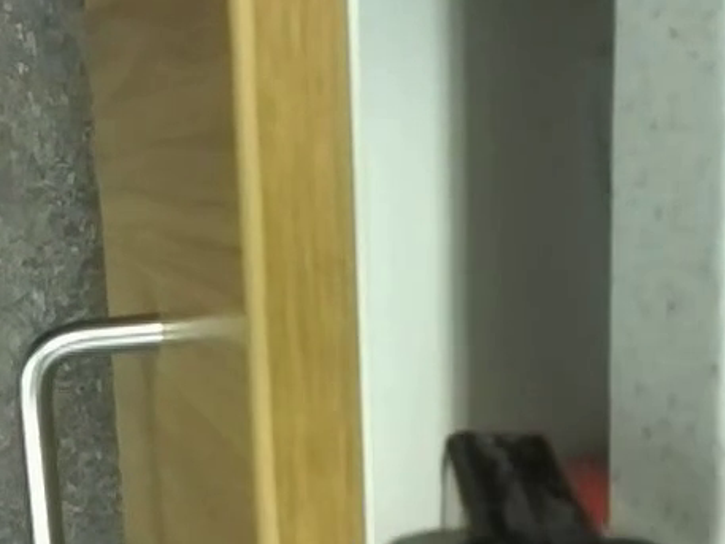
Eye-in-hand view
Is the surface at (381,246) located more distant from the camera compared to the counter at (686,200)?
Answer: Yes.
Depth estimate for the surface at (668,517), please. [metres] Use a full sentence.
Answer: The estimated depth of the surface at (668,517) from the camera is 0.185 metres.
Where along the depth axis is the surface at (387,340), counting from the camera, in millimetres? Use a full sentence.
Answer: The surface at (387,340) has a depth from the camera of 329 millimetres.
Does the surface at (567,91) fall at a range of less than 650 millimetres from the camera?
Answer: Yes.
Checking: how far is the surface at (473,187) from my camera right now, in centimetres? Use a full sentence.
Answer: Along the camera's viewing axis, the surface at (473,187) is 33.1 centimetres out.
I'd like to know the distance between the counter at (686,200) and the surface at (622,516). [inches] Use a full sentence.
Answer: The Euclidean distance from the counter at (686,200) to the surface at (622,516) measures 2.2 inches.
